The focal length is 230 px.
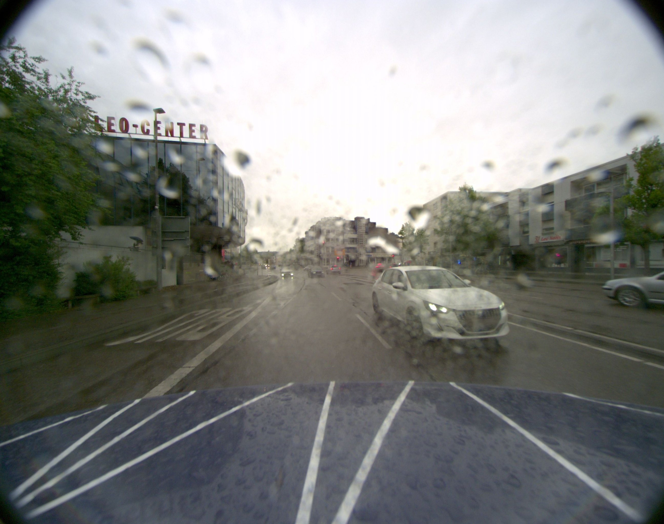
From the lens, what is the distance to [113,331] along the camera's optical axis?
6.09m

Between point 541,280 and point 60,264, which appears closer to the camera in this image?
point 60,264

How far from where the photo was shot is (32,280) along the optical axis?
809 centimetres

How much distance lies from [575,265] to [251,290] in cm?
2904

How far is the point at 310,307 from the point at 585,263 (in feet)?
85.8

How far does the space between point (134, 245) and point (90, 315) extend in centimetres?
1024

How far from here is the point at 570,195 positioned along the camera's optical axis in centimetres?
2171

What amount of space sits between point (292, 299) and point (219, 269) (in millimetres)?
21918

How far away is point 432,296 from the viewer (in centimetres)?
516

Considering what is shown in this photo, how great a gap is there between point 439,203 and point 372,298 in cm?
4664

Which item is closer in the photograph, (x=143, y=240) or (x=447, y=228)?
(x=143, y=240)

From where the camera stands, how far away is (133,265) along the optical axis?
15.0m

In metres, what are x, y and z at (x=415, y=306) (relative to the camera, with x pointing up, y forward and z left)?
(-0.90, 4.98, -1.76)

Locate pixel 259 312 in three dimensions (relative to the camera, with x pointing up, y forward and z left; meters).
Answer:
(-1.78, 8.71, 2.75)

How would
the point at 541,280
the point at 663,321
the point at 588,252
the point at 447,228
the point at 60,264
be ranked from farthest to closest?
1. the point at 447,228
2. the point at 588,252
3. the point at 541,280
4. the point at 60,264
5. the point at 663,321

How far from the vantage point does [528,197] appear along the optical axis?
25832 mm

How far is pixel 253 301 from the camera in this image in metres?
11.5

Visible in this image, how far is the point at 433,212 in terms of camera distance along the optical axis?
162ft

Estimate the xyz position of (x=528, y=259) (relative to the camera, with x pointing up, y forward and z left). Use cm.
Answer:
(63, 2845, -2384)

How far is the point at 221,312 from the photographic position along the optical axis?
905cm

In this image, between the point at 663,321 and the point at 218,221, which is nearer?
the point at 663,321

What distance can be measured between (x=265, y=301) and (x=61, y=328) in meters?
6.44

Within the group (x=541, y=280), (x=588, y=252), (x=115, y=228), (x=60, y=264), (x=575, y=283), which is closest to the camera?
(x=60, y=264)
